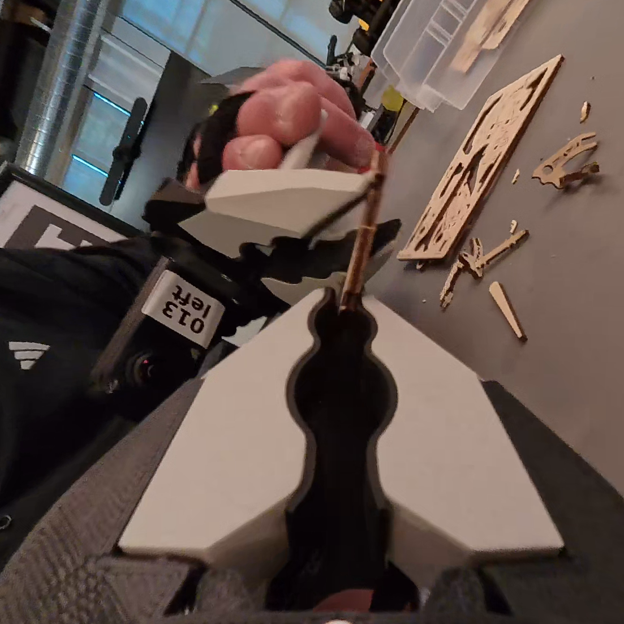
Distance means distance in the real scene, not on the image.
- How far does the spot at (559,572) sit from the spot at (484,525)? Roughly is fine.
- I'd say 1 centimeter.
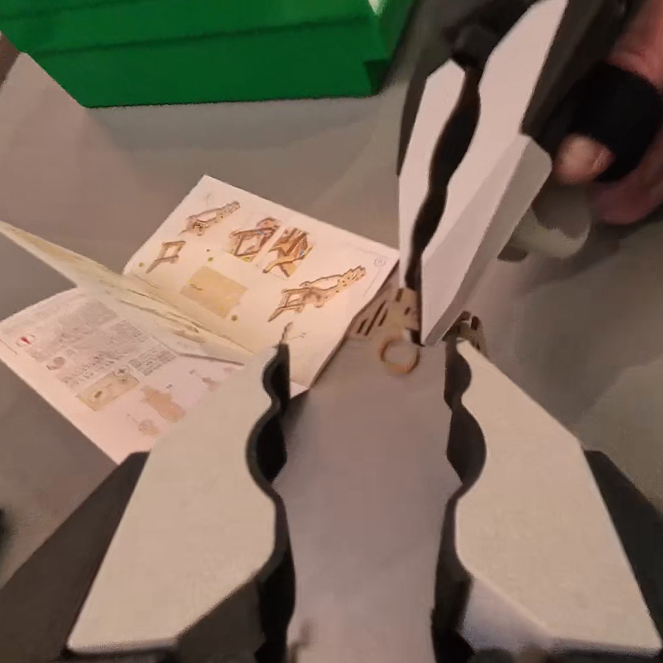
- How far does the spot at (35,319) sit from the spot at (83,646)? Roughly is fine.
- I'd say 27 centimeters.
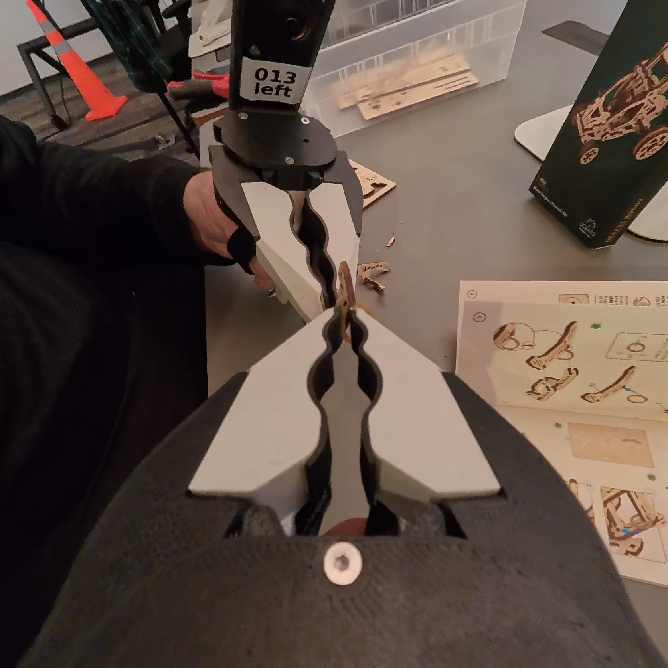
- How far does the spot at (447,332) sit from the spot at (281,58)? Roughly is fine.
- I'd say 21 centimeters.
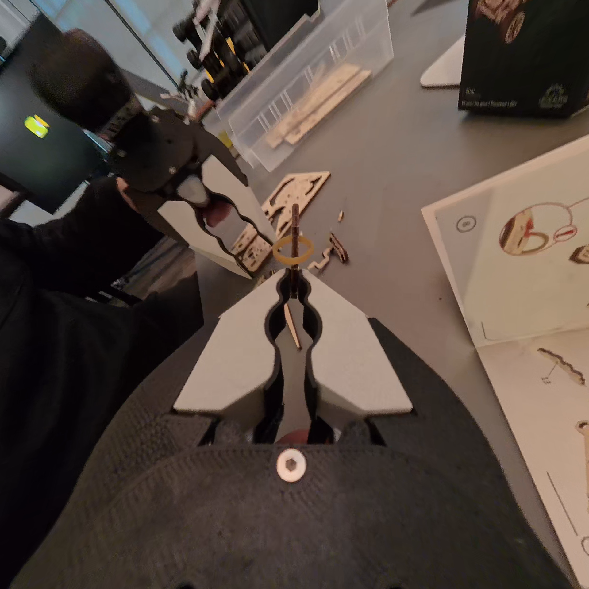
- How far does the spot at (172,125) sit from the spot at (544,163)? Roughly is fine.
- I'd say 25 centimeters.
